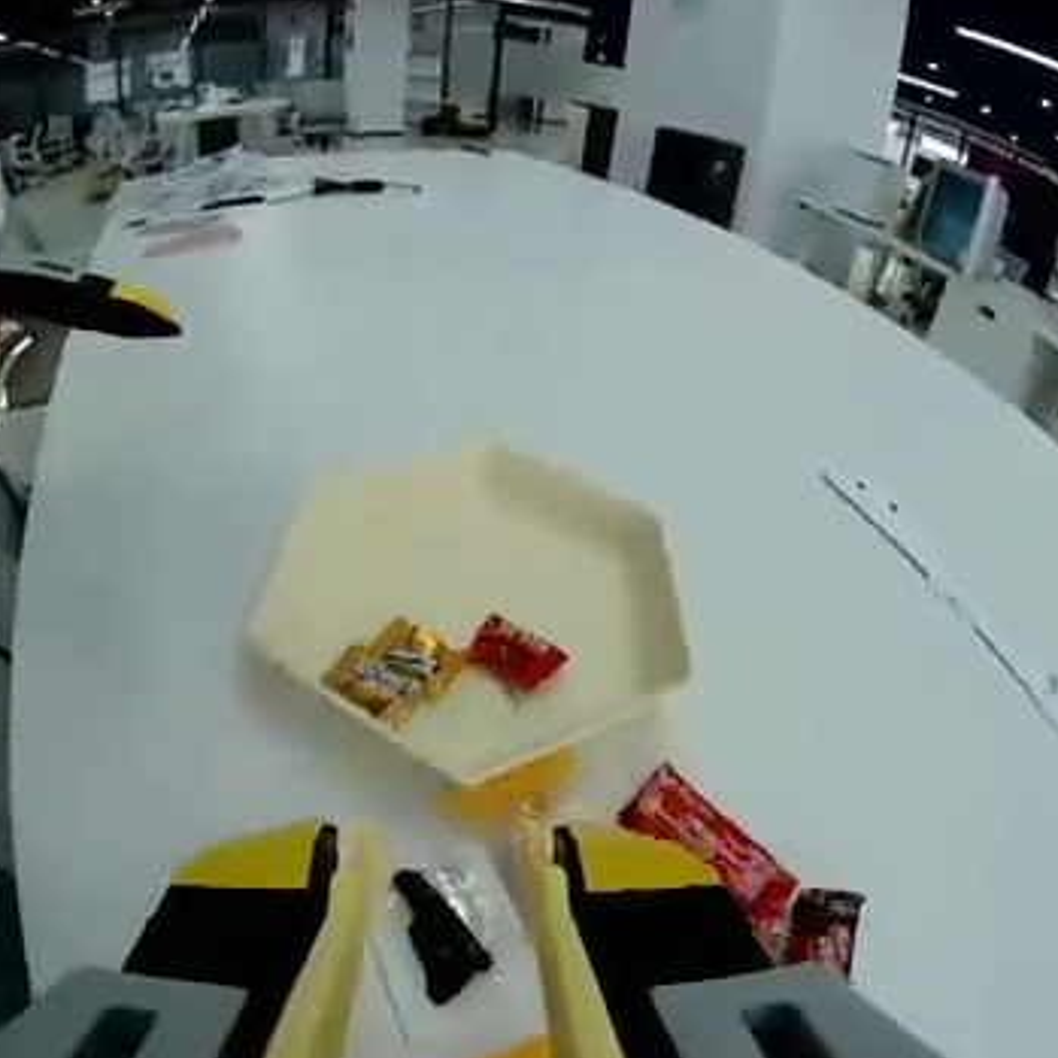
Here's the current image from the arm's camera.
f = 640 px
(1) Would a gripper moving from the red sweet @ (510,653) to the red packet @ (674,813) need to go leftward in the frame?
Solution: no
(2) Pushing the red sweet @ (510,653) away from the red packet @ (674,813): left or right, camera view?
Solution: left
